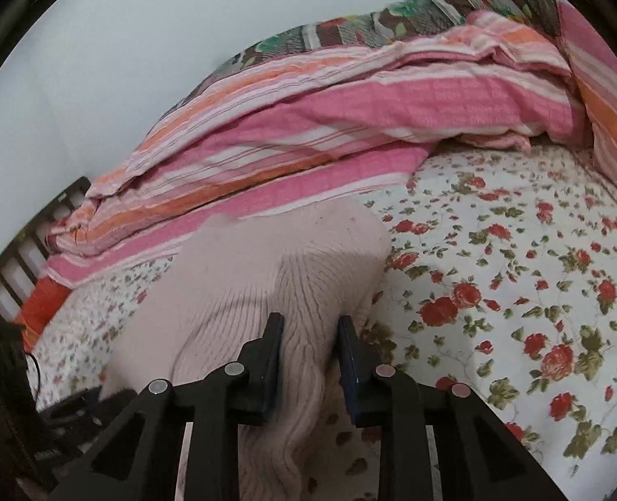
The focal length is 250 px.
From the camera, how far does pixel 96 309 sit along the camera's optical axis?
34.5 centimetres

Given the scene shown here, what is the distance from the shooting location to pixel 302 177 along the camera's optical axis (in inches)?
13.97

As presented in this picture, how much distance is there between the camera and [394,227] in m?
0.225

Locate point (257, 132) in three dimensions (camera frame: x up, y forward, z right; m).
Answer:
(0.169, 0.326, -0.073)

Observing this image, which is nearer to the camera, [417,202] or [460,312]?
[460,312]

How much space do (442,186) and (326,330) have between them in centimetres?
22.5

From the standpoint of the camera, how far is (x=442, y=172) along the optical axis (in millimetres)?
270

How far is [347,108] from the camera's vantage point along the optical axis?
27.9 cm

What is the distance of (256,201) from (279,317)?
11.08 inches

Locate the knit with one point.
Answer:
[273, 274]

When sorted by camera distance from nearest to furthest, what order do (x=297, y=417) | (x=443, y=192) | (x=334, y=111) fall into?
(x=297, y=417) < (x=443, y=192) < (x=334, y=111)

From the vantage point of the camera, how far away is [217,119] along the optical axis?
0.329m

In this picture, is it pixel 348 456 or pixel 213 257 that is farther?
pixel 213 257

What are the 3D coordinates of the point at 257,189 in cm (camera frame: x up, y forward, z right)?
(9.8, 38.8, -8.1)

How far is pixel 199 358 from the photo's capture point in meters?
0.122

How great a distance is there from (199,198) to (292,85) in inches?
9.93

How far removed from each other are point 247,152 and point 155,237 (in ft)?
0.926

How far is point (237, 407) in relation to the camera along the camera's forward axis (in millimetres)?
63
